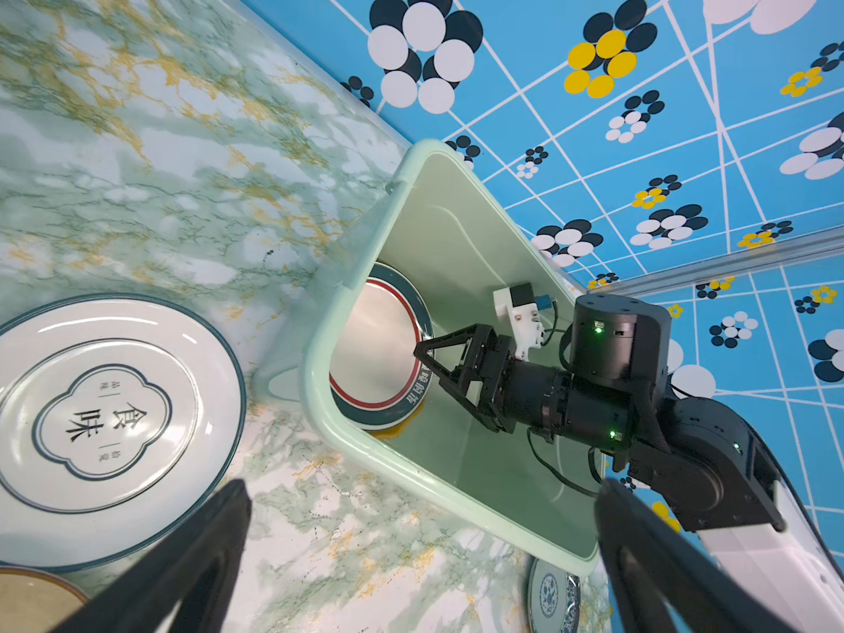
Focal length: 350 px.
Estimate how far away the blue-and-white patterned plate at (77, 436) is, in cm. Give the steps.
True size ≈ 18.3 cm
Opposite edges: (20, 316), (133, 550)
Size in the image = sqrt((133 - 20)^2 + (550 - 316)^2) = 260 px
Distance = focal length * true size / size in the image = 350 * 18.3 / 260 = 24.6 cm
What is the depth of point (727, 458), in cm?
22.8
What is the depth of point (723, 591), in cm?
6.1
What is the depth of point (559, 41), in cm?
45.8
